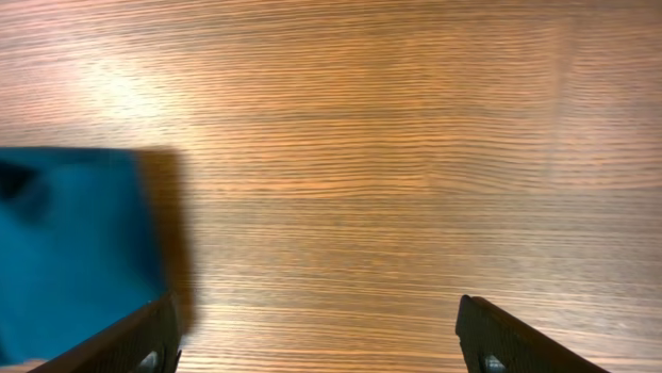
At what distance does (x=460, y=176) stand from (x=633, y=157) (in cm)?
10.3

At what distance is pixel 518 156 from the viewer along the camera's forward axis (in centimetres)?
21.7

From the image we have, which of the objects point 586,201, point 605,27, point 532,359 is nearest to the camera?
point 532,359

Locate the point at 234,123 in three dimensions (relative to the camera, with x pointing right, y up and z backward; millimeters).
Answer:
(-64, 42, -228)

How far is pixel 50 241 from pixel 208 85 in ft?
0.501

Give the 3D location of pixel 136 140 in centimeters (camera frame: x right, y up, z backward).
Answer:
(-13.5, 3.2, -23.6)

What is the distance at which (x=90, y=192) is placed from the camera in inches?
8.93

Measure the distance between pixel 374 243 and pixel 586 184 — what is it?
139 millimetres

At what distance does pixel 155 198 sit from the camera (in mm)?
244

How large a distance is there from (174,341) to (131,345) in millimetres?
22

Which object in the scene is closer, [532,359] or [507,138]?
[532,359]

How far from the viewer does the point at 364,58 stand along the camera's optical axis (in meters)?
0.213

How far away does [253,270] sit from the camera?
0.249 metres

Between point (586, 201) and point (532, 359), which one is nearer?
point (532, 359)

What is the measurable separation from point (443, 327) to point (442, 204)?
9.1 centimetres

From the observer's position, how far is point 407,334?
0.817 ft

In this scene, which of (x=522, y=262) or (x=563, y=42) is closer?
(x=563, y=42)

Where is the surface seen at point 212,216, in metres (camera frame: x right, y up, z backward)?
(-0.084, -0.021, -0.243)

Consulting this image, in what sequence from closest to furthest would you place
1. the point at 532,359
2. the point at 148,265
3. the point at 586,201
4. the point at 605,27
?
the point at 532,359 → the point at 605,27 → the point at 586,201 → the point at 148,265

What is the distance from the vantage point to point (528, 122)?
0.696 feet

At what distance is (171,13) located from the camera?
0.712 ft

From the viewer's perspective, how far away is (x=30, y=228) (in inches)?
9.17

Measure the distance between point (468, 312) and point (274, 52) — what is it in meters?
0.187
